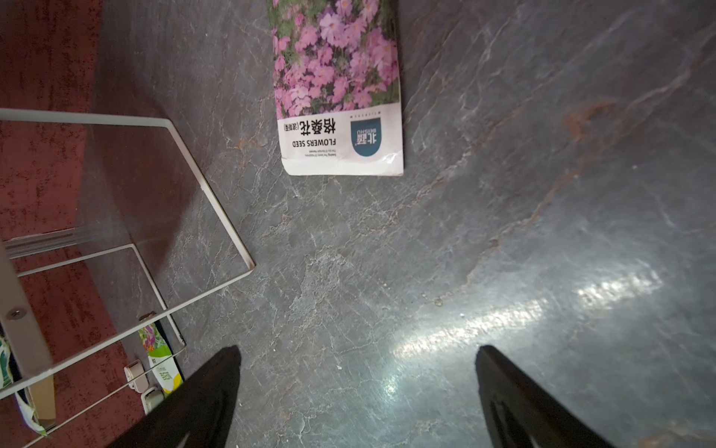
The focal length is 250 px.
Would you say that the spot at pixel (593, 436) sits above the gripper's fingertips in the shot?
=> No.
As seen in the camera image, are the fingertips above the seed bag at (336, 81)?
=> No.
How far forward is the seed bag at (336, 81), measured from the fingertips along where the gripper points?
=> The forward offset of the seed bag at (336, 81) from the gripper's fingertips along the tool axis is 0.133 m.
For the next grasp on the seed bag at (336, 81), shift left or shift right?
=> In the photo, the seed bag at (336, 81) is found to the left of the gripper.
